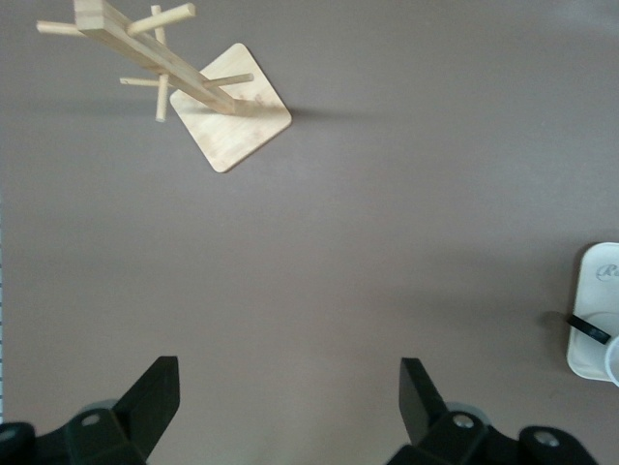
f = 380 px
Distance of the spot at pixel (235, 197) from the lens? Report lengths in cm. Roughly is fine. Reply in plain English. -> The spot at pixel (235, 197) has a depth from the camera of 66 cm.
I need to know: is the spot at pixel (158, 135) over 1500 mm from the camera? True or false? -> false
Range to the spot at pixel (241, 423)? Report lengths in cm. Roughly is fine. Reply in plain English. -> The camera is separated from the spot at pixel (241, 423) by 70 cm.
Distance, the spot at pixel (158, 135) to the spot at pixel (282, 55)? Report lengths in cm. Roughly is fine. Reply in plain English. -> Measured point to point, the spot at pixel (158, 135) and the spot at pixel (282, 55) are 26 cm apart.
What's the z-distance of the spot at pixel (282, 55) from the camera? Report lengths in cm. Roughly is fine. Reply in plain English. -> The distance between the lens and the spot at pixel (282, 55) is 62 cm.
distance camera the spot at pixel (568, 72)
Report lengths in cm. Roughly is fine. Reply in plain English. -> The z-distance from the camera to the spot at pixel (568, 72) is 57 cm.
